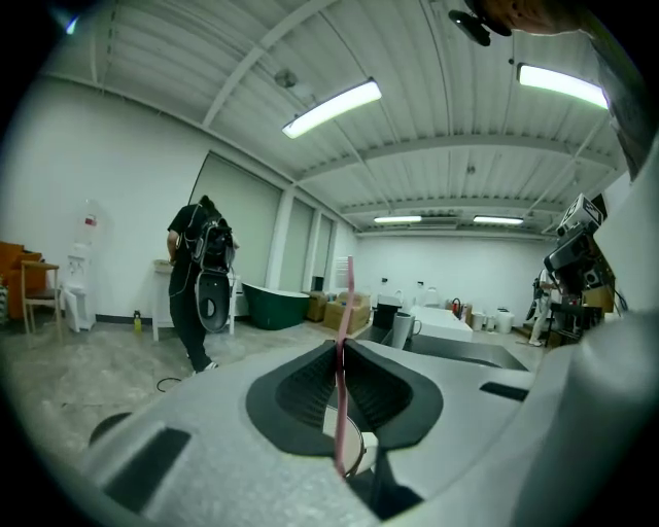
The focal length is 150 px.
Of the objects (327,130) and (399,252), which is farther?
(399,252)

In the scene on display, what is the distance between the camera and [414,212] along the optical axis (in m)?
3.782

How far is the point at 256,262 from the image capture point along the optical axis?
2.669 meters

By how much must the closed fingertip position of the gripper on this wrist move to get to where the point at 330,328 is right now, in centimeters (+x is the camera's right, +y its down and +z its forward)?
(-9.5, 111.4, 255.5)

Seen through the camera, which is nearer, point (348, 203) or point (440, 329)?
point (440, 329)

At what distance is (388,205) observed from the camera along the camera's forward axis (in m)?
3.284

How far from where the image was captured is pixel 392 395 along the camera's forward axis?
6.3cm

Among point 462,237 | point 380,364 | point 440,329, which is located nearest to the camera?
point 380,364

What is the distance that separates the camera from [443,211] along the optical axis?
336.0cm

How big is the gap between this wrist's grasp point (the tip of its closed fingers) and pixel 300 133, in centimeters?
215.7

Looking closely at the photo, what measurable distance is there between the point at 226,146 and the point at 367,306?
3.771m

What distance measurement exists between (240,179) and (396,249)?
4503mm

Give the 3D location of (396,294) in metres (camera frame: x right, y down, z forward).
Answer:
(1.836, 0.925, 4.395)

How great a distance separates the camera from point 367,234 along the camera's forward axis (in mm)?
5137

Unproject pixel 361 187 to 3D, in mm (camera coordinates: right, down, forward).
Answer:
(587, -1654, 3166)

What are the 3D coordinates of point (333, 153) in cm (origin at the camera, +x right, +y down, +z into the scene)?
(-3.0, -180.4, 224.3)

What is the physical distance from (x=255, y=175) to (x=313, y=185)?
1.257 m

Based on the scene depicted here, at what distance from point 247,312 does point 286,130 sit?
2716mm

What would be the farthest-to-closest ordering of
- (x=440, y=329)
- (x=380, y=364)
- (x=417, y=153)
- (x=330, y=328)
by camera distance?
(x=330, y=328), (x=417, y=153), (x=440, y=329), (x=380, y=364)

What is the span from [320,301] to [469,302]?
4015 millimetres

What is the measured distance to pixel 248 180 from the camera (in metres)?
2.371

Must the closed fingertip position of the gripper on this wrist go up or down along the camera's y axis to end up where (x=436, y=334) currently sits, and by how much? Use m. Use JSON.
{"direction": "down", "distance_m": 0.688}

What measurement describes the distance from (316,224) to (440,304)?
4.039 m

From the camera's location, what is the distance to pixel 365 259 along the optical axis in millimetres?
5318

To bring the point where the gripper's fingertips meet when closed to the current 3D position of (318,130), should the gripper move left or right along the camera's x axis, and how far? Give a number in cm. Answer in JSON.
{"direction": "left", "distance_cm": 23.3}

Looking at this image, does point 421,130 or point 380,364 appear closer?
point 380,364

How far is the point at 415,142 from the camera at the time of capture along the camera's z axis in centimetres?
164.1
